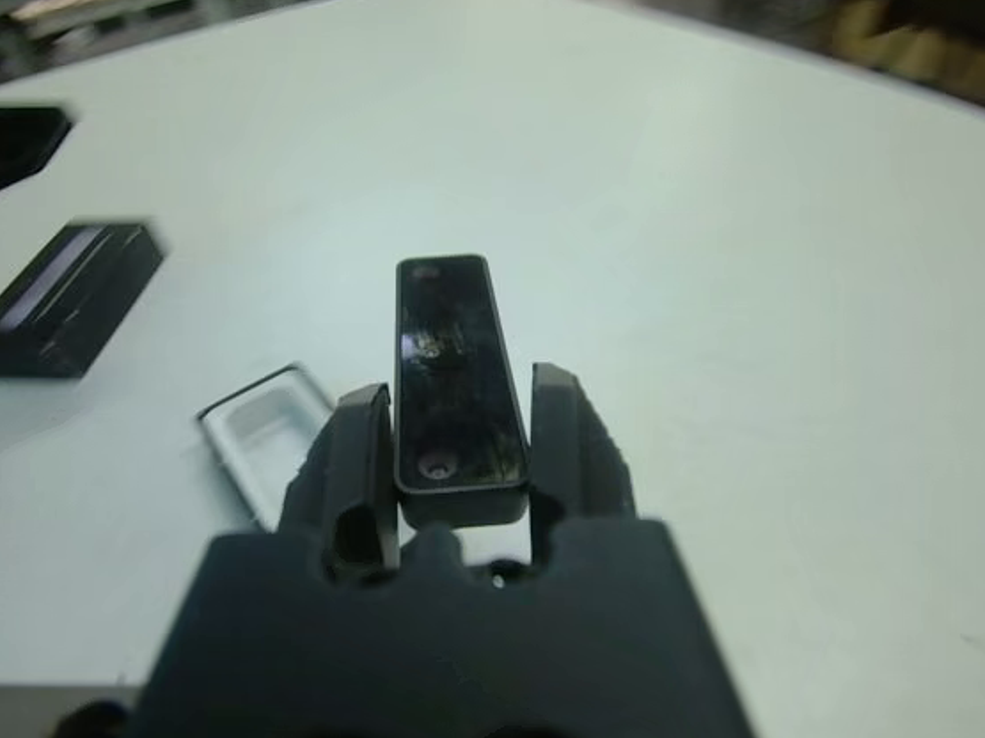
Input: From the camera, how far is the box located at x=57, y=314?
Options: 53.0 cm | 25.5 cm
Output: 25.5 cm
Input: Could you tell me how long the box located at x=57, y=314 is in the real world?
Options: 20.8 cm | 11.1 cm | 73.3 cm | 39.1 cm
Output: 11.1 cm
